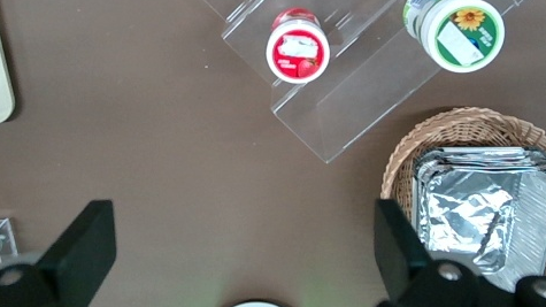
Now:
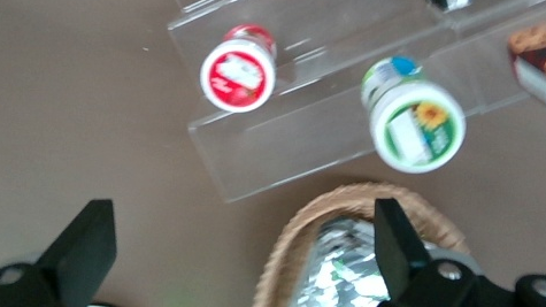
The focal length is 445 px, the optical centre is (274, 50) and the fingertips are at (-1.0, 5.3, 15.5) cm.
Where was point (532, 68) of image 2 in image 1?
out of view
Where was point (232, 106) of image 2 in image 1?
[303, 78]
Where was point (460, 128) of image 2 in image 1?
[499, 20]
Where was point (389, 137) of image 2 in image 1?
[442, 49]
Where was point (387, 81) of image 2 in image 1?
[424, 6]
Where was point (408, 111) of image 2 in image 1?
[450, 21]
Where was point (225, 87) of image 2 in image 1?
[291, 65]
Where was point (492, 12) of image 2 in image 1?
out of view
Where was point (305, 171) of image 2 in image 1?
[383, 112]
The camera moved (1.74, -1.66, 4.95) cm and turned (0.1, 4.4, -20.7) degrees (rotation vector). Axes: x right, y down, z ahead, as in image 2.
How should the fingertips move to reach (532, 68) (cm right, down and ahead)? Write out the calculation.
In image 1: out of view, so can't triangulate
Depth ≈ 29.9 cm
Right of the camera ≈ 17.6 cm
Down from the camera ≈ 1.2 cm
From the fingertips = (right, down, depth) - fingertips = (17.6, 1.2, 29.9) - (-1.0, 5.3, 15.5) = (18.6, -4.1, 14.4) cm
Between the fingers? no
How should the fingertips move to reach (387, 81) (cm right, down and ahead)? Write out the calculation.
In image 1: (424, 6)
Lens distortion: small
Without the rotation = (424, 6) rotated by (-0.1, -4.4, 20.7) degrees = (393, 56)
Parallax in y = 56 - 81 = -25 px
Pixels from centre = 56 - 50 = 6 px
Depth = (focal length * move down - pixels from centre * move ahead) / parallax = (445 * (-1.66) - 6 * 4.95) / (-25) = (-738.7 - 29.7) / (-25) = -768.4 / (-25) = 30.7 cm
Right of the camera = (x - centre x) * depth / focal length = (387 - 274) * 30.7 / 445 = 7.8 cm
Down from the camera = (y - centre y) * depth / focal length = (81 - 50) * 30.7 / 445 = 2.1 cm
From the fingertips = (right, down, depth) - fingertips = (7.8, 2.1, 30.7) - (-1.0, 5.3, 15.5) = (8.8, -3.2, 15.2) cm
Between the fingers? no
